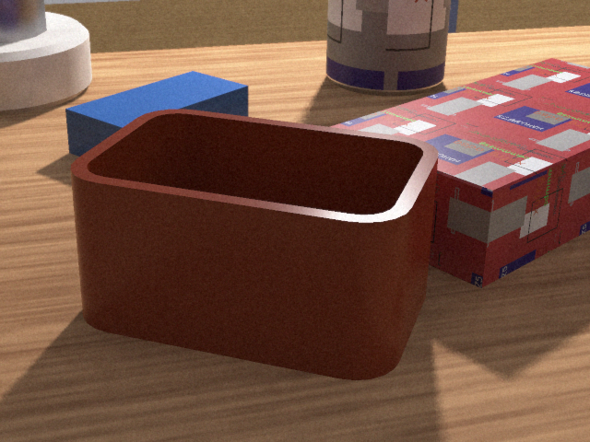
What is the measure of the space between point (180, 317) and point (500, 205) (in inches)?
4.87

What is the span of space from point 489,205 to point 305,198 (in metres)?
0.07

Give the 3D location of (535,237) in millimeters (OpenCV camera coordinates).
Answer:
(94, 6, 377)

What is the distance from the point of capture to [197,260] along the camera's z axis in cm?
30.4

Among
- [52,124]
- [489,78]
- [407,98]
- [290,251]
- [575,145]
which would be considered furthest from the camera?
[407,98]

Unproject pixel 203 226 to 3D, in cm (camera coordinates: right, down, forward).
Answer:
(-2.9, 0.2, 29.9)

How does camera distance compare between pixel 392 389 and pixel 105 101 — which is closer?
pixel 392 389

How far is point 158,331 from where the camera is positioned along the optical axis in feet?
1.05

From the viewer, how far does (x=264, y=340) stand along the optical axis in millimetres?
309

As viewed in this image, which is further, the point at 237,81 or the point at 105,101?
the point at 237,81

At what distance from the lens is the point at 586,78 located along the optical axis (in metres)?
0.47

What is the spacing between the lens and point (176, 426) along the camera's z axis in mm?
282

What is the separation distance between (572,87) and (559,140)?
0.255ft

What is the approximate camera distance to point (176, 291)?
1.024ft

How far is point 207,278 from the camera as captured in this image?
306mm

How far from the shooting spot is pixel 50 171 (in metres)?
0.46

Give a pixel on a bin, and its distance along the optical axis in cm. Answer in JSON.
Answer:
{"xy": [257, 250], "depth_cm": 29.6}

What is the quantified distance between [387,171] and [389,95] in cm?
23.1
